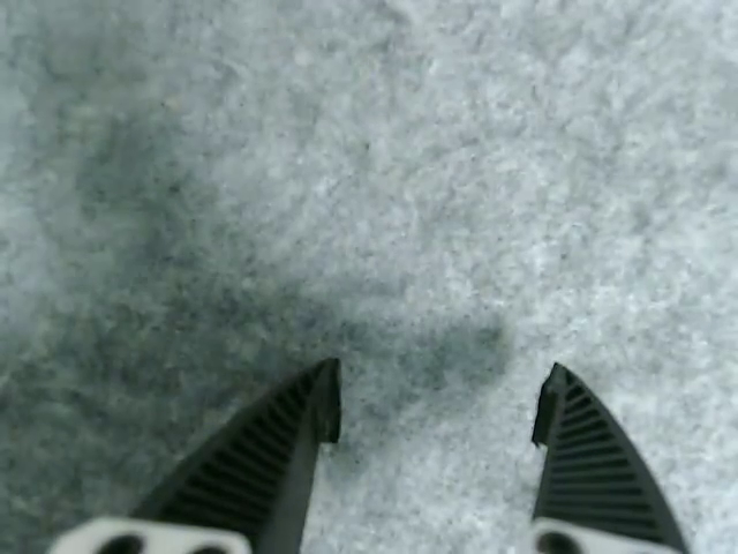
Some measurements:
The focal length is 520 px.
Is the spot at column 495, row 94 nearer than 8 cm to the camera or not?
1. No
2. Yes
=> 1.
Tell me the distance from the viewpoint to the spot at column 484, row 27.
1. 22 cm
2. 10 cm
3. 15 cm
=> 3.
Could you estimate how far the spot at column 468, row 479 is from the camera?
1. 13 cm
2. 7 cm
=> 1.
Straight-line distance, the spot at column 717, row 170 to the spot at column 569, row 178?
1. 2 cm
2. 4 cm
=> 2.
